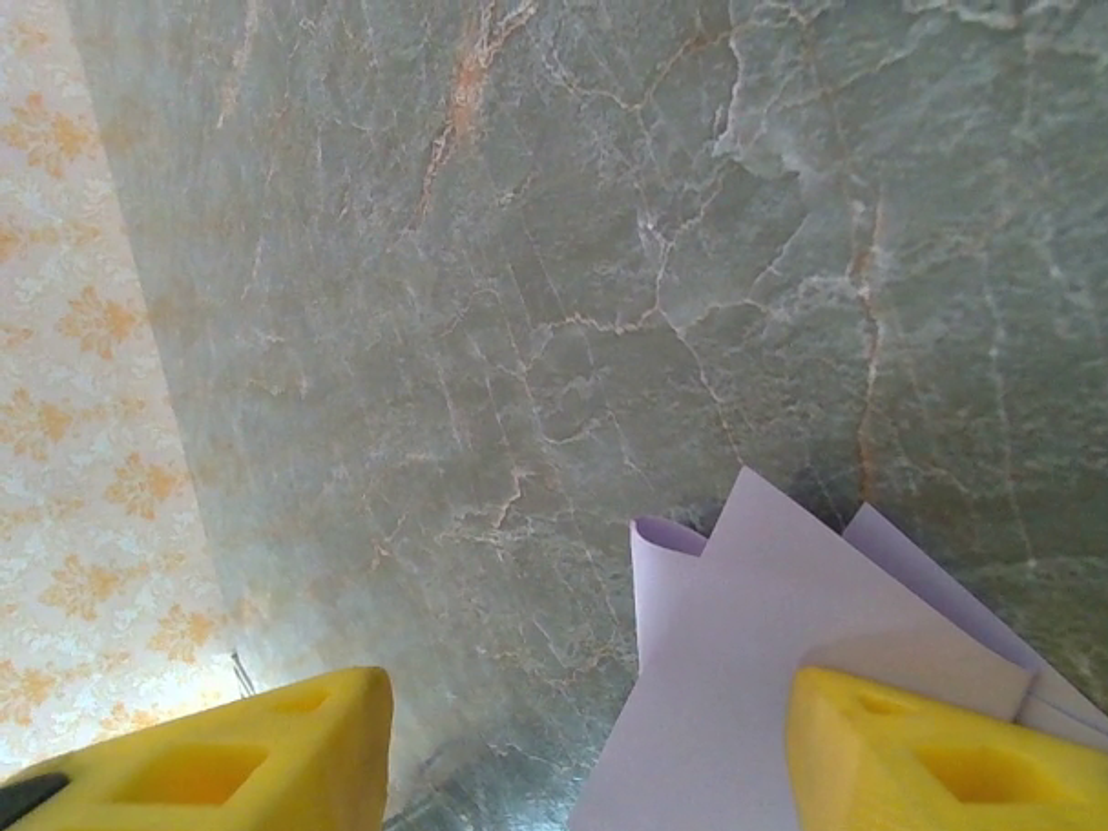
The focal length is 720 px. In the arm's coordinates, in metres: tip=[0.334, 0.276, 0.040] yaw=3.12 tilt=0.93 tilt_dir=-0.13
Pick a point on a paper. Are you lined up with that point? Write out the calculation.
Paper: at (687, 789)
Going straight down, the gripper lands at: (690, 649)
Error right in the picture ≈ 0.000 m
Error up in the picture ≈ -0.028 m
Picture right, in the arm's axes = (cos(yaw), sin(yaw)) = (cos(3.12), sin(3.12)) = (-1.000, 0.022)
Picture up, in the arm's axes = (-sin(yaw), cos(yaw)) = (-0.022, -1.000)
Move = error right × picture right + error up × picture up = 0.000 × (-1.000, 0.022) + (-0.028) × (-0.022, -1.000) = (0.001, 0.028) m
New position = tip + move = (0.334, 0.276) + (0.001, 0.028) = (0.335, 0.304) m
Distance to move = √(0.001² + 0.028²) = 0.028 m
Lined up (within 0.02 m)? 0.028 ≥ 0.02, so no
